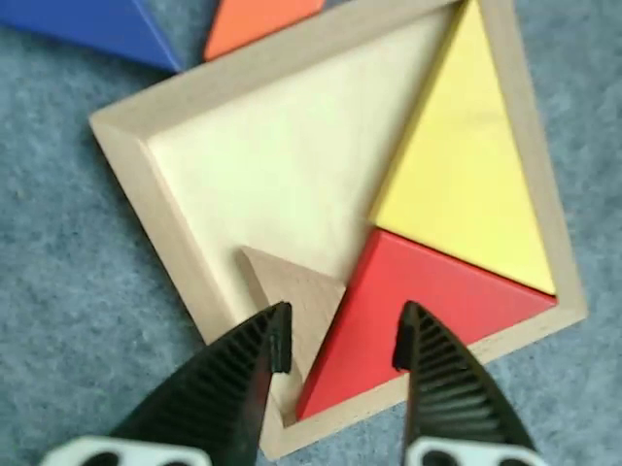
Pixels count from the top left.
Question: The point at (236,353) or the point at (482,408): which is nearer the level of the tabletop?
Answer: The point at (236,353).

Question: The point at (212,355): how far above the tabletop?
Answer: 1.8 inches.

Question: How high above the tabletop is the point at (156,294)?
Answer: 0.0 inches.

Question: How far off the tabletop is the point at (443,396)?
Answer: 2.5 inches.

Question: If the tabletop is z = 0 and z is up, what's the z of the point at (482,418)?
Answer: 2.7 inches.

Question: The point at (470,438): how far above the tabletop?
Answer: 2.9 inches.

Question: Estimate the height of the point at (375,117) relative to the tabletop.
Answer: 0.0 inches.

